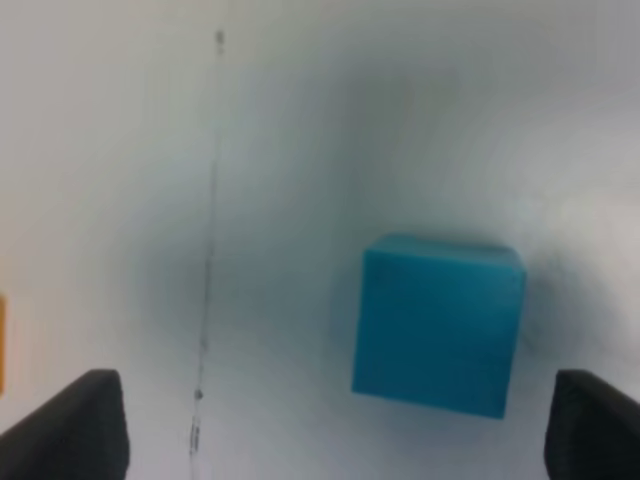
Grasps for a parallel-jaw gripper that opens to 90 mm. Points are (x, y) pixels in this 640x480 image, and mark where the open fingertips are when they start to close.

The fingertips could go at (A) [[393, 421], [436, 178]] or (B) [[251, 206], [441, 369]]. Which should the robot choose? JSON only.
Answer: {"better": "A", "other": "finger_hits_object"}

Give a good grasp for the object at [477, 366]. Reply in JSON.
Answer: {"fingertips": [[334, 292], [551, 327]]}

